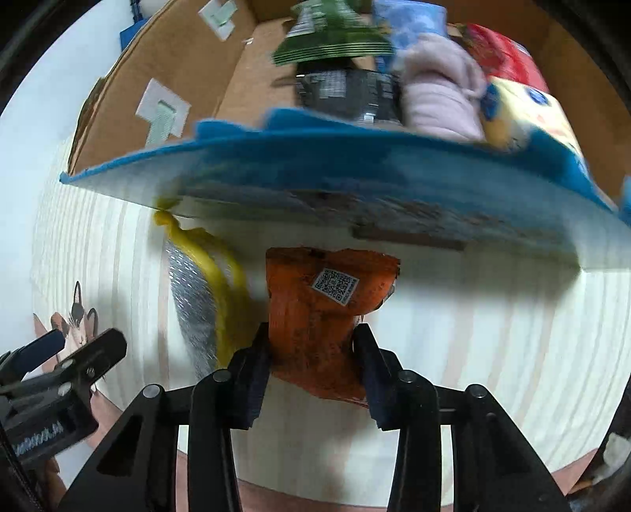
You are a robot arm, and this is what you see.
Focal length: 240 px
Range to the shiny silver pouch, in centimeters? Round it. around 13 centimeters
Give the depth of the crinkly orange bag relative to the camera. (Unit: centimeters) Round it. around 10 centimeters
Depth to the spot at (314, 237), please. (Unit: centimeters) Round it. around 14 centimeters
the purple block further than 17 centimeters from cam I don't see the purple block anywhere in the frame.
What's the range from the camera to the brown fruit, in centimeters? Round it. The camera can't see the brown fruit from here.
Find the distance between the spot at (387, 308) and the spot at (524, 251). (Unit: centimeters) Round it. around 10 centimeters
